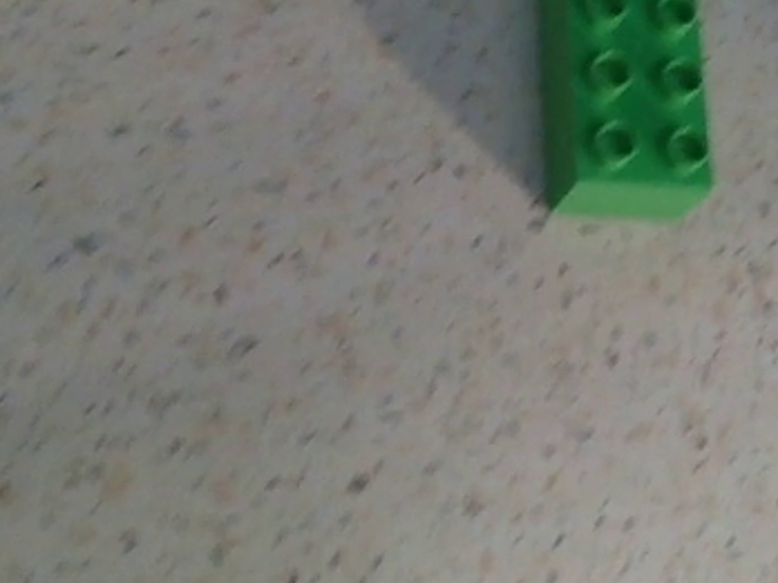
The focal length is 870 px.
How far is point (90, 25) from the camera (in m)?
0.188
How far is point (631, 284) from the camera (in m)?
0.198
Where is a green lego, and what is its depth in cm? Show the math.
Pixel: (620, 43)
Edge pixels: (541, 72), (700, 66)
Apparent size = sqrt((700 - 541)^2 + (72 - 66)^2) = 159 px
True size ≈ 3.5 cm
Depth = focal length * true size / apparent size = 870 * 3.5 / 159 = 19.2 cm
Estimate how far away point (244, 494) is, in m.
0.174
